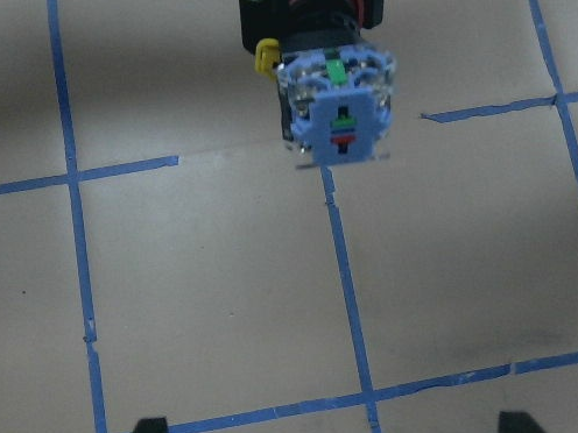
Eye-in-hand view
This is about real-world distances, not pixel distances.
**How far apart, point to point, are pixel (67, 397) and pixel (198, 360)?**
12.2 cm

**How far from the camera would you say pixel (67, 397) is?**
48.1 cm

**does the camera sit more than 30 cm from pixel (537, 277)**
yes

